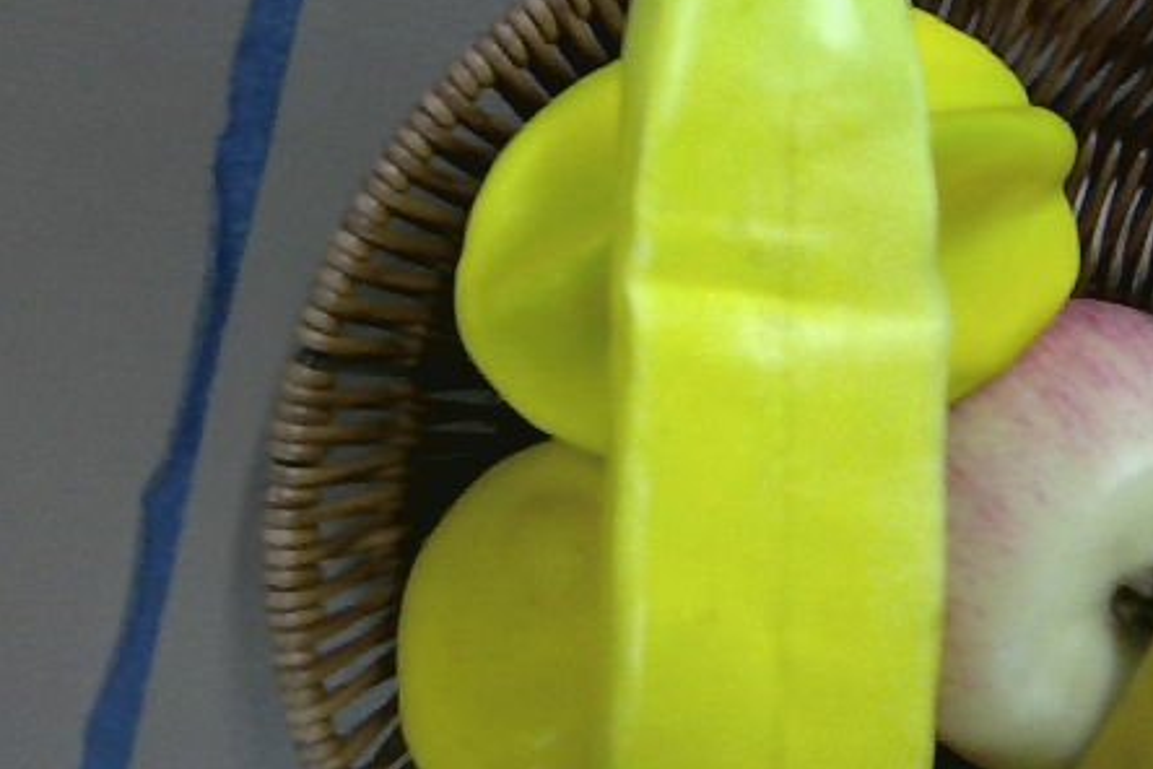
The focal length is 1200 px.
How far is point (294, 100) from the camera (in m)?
0.23
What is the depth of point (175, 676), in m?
0.24
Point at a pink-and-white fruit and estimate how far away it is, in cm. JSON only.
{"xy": [1081, 458], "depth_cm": 17.7}
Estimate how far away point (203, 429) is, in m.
0.23
